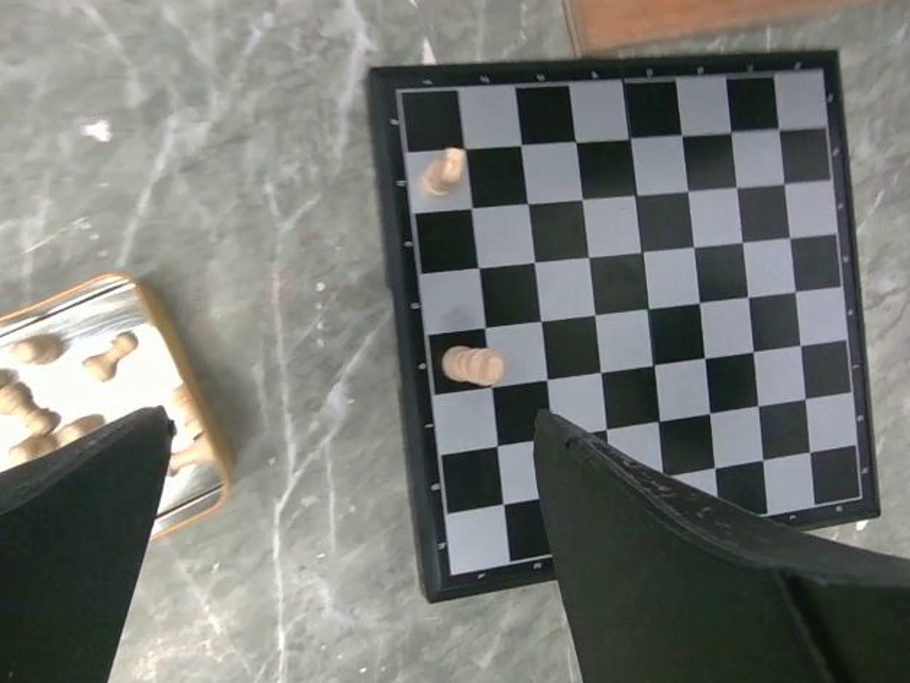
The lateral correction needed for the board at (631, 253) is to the right.
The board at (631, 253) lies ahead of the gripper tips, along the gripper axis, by 179 mm.
